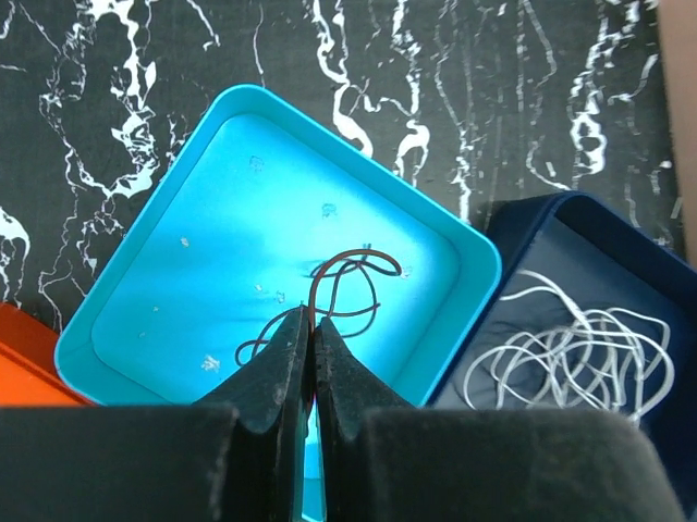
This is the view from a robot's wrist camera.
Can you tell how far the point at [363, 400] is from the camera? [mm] 81
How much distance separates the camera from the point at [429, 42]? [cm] 31.9
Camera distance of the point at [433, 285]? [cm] 31.9
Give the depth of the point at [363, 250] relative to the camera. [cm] 30.4
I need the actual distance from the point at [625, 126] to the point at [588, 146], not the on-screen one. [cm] 3.3
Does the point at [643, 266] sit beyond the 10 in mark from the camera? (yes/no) yes
